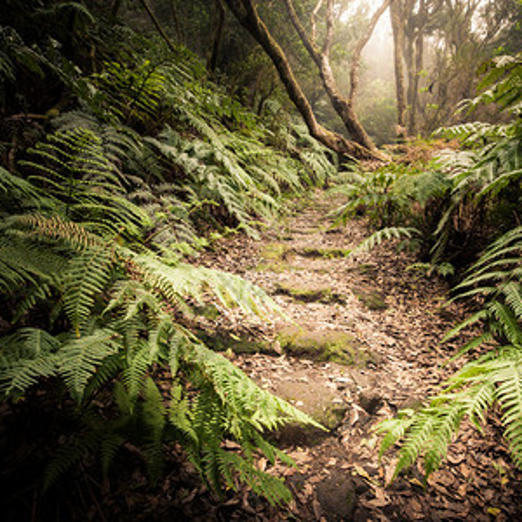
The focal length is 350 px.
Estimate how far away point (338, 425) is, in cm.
135.7
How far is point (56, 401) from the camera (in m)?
1.002
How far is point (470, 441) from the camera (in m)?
1.291
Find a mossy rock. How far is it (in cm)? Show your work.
Position in the image: (321, 345)
Edge pixels: (277, 336), (366, 355)
Apparent size = √((366 − 277)² + (355 − 336)²) = 91 px
Real size ≈ 43.3 cm
Depth = focal length × real size / apparent size = 350 × 43.3 / 91 = 166.5 cm
